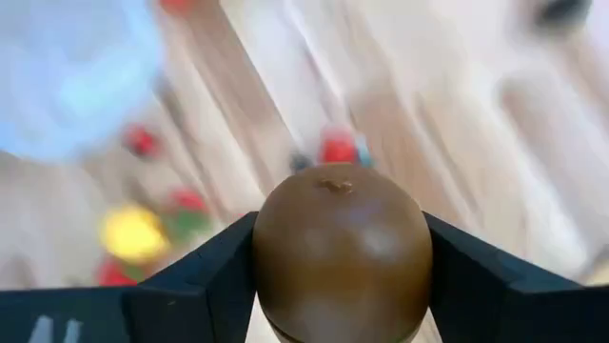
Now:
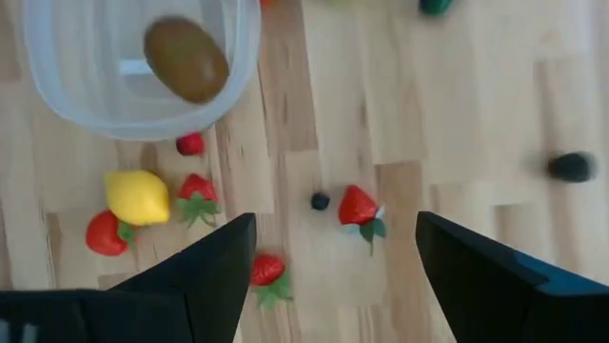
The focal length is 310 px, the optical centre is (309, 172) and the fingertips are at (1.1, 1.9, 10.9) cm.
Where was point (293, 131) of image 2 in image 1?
[249, 106]
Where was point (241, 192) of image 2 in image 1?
[227, 195]
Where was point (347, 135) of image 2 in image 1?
[302, 85]
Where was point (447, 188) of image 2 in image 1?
[431, 87]
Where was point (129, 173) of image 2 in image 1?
[123, 213]
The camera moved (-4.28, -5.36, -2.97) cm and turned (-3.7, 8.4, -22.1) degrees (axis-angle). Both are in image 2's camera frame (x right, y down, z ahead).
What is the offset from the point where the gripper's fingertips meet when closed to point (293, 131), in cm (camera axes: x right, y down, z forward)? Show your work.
In image 1: (249, 106)
Lens distortion: small
With the camera's turn undone = (249, 106) rotated by (3.7, -8.4, 22.1) degrees = (235, 55)
Shift in y = 55 − 131 = -76 px
Pixels from centre = 55 − 172 = -117 px
Depth = (focal length × move down − pixels from centre × move ahead) ÷ shift = (310 × (-5.36) − (-117) × (-2.97)) ÷ (-76) = (-1661.6 − 347.49) ÷ (-76) = -2009.09 ÷ (-76) = 26.4 cm
Right of the camera = (x − centre x) × depth ÷ focal length = (293 − 309) × 26.4 ÷ 310 = -1.4 cm
Down from the camera = (y − centre y) × depth ÷ focal length = (131 − 172) × 26.4 ÷ 310 = -3.5 cm
From the fingertips = (right, down, depth) − fingertips = (-1.4, -3.5, 26.4) − (1.1, 1.9, 10.9) = (-2.5, -5.4, 15.5) cm
Between the fingers? no
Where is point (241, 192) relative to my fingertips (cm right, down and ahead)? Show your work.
In image 1: (227, 195)
Lens distortion: small
With the camera's turn undone = (227, 195) rotated by (3.7, -8.4, 22.1) degrees = (178, 133)
Shift in x = 178 − 241 = -63 px
Pixels from centre = 178 − 309 = -131 px
Depth = (focal length × move right − pixels from centre × move ahead) ÷ shift = (310 × (-4.28) − (-131) × (-2.97)) ÷ (-63) = (-1326.8 − 389.07) ÷ (-63) = -1715.87 ÷ (-63) = 27.2 cm
Right of the camera = (x − centre x) × depth ÷ focal length = (241 − 309) × 27.2 ÷ 310 = -6.0 cm
Down from the camera = (y − centre y) × depth ÷ focal length = (192 − 172) × 27.2 ÷ 310 = 1.8 cm
From the fingertips = (right, down, depth) − fingertips = (-6.0, 1.8, 27.2) − (1.1, 1.9, 10.9) = (-7.1, -0.1, 16.3) cm
Between the fingers? no
